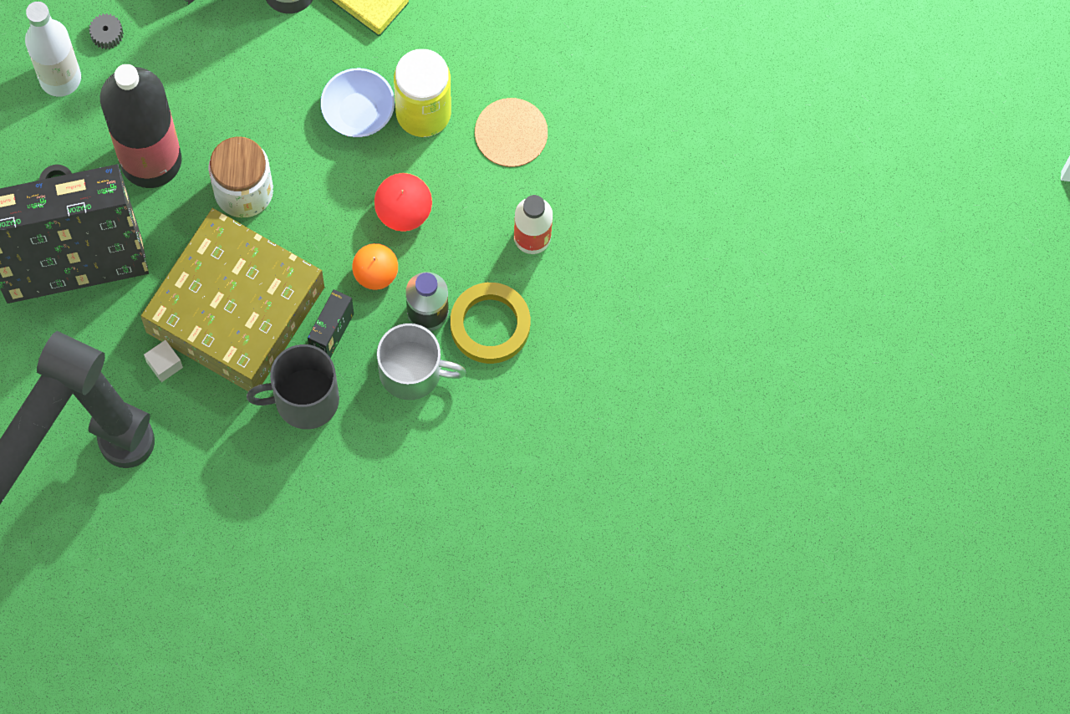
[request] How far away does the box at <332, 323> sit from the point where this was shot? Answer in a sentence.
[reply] The depth of the box at <332, 323> is 4.04 m.
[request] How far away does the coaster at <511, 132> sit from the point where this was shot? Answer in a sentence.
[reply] The depth of the coaster at <511, 132> is 4.20 m.
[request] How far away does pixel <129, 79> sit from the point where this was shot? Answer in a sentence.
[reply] The depth of pixel <129, 79> is 3.88 m.
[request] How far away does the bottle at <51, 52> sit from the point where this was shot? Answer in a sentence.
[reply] The depth of the bottle at <51, 52> is 4.07 m.
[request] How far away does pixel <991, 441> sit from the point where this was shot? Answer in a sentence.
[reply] The depth of pixel <991, 441> is 4.09 m.
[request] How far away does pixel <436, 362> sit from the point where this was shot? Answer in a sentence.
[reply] The depth of pixel <436, 362> is 4.02 m.
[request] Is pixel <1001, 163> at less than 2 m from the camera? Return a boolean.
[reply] false
